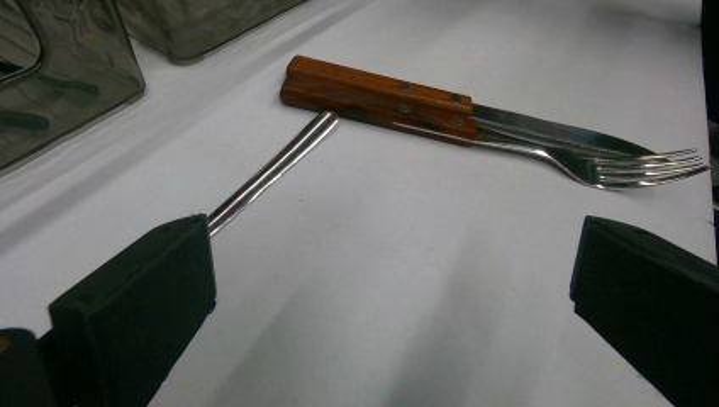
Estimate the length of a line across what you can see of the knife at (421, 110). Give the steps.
Actual size ~ 16.6 cm
Edges: (287, 78), (608, 155)
Apparent size = sqrt((608 - 287)**2 + (155 - 78)**2) = 330 px
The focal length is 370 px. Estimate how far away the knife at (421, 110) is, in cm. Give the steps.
Depth = focal length * actual size / apparent size = 370 * 16.6 / 330 = 18.6 cm
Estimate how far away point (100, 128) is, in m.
0.158
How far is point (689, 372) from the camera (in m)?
0.061
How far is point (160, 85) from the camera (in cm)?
17.9
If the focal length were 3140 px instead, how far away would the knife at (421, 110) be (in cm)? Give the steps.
Depth = focal length * actual size / apparent size = 3140 * 16.6 / 330 = 158.0 cm
